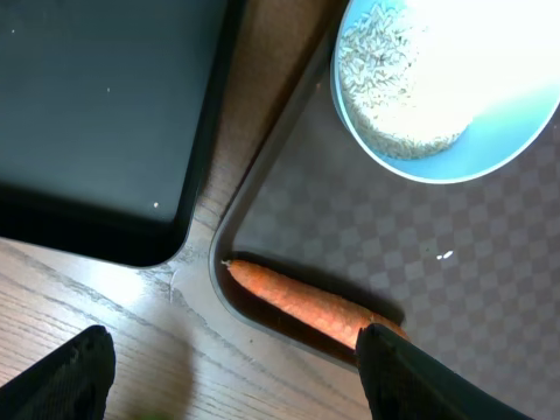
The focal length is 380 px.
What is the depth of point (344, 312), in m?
0.236
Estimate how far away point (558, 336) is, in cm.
27.4
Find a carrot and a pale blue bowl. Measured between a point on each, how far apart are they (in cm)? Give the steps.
Carrot: pixel (337, 316), depth ≈ 23.4 cm
Pale blue bowl: pixel (526, 46), depth ≈ 19.8 cm
Difference in the image plane ≈ 17.8 cm
Depth difference = 23.4 − 19.8 = 3.6 cm
Straight-line distance = √(difference in the image plane² + depth difference²) = √(17.8² + 3.6²) = 18.2 cm
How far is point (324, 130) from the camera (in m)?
0.232
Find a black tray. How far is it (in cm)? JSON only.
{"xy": [39, 104], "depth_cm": 21.9}
